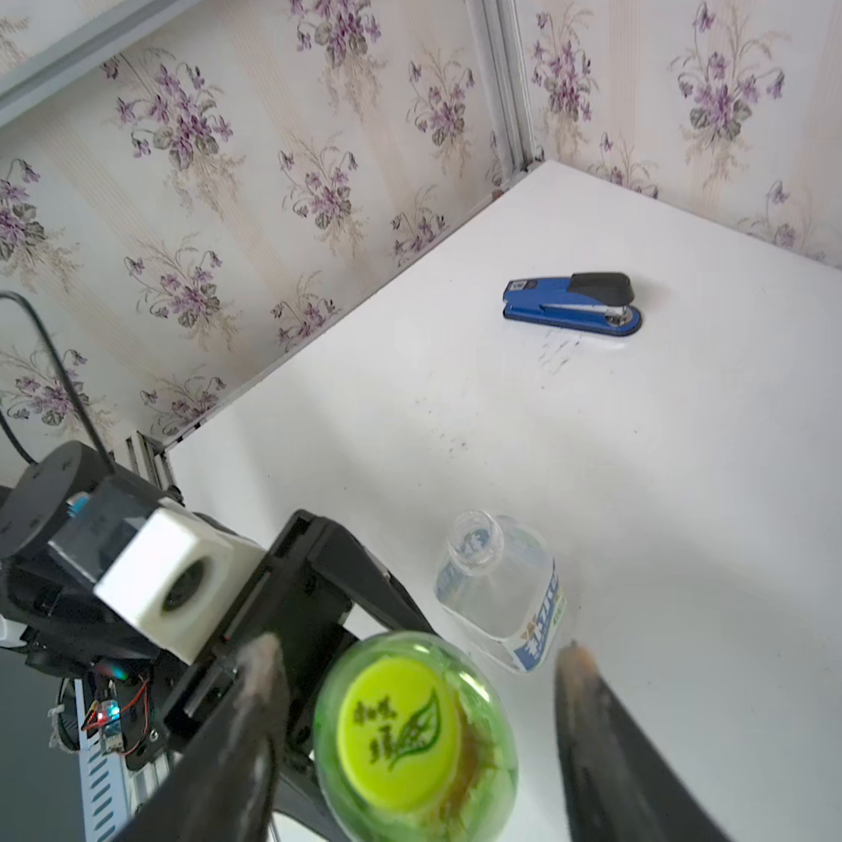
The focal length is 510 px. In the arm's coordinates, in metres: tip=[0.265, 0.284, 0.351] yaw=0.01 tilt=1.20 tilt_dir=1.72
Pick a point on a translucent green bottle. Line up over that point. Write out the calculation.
Translucent green bottle: pixel (412, 730)
Going straight down, the gripper lands at: (458, 711)
Gap right in the image ≈ -0.010 m
Gap up in the image ≈ -0.004 m
Image right, in the arm's axes = (cos(yaw), sin(yaw)) = (cos(0.01), sin(0.01)) = (1.000, 0.010)
Image up, in the arm's axes = (-sin(yaw), cos(yaw)) = (-0.010, 1.000)
Move = gap right * image right + gap up * image up = -0.010 * (1.000, 0.010) + (-0.004) * (-0.010, 1.000) = (-0.010, -0.004) m
Target = tip + move = (0.265, 0.284) + (-0.010, -0.004) = (0.255, 0.280) m
Distance to move = sqrt((-0.010)^2 + (-0.004)^2) = 0.011 m
Lined up already (within 0.02 m)? 0.011 < 0.02, so yes
